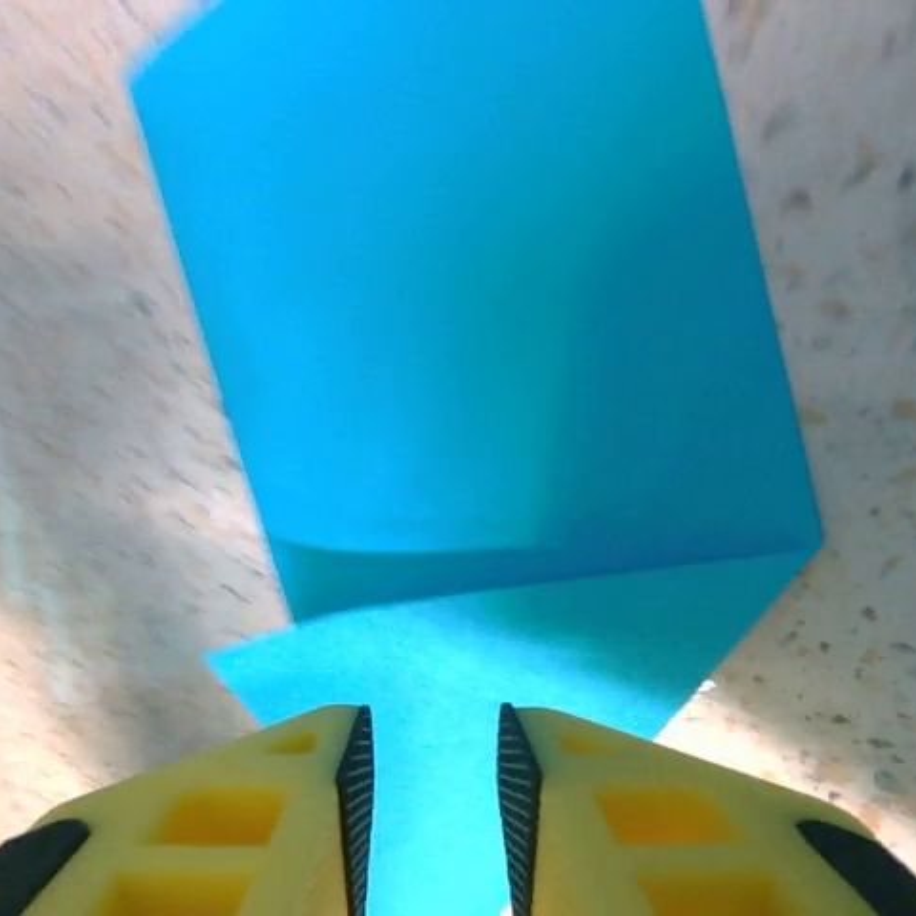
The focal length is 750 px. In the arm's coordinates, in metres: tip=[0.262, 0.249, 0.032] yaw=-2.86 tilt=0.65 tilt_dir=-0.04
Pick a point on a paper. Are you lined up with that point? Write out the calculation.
Paper: at (458, 220)
Where the gripper would land if it went straight down: (539, 654)
Gap right in the picture ≈ -0.014 m
Gap up in the picture ≈ 0.063 m
Picture right, in the arm's axes = (cos(yaw), sin(yaw)) = (cos(-2.86), sin(-2.86)) = (-0.961, -0.278)
Picture up, in the arm's axes = (-sin(yaw), cos(yaw)) = (0.278, -0.961)
Move = gap right × picture right + gap up × picture up = -0.014 × (-0.961, -0.278) + 0.063 × (0.278, -0.961) = (0.031, -0.057) m
New position = tip + move = (0.262, 0.249) + (0.031, -0.057) = (0.293, 0.192) m
Length of the move = √(0.031² + (-0.057)²) = 0.065 m
Lined up (within 0.02 m)? 0.065 ≥ 0.02, so no
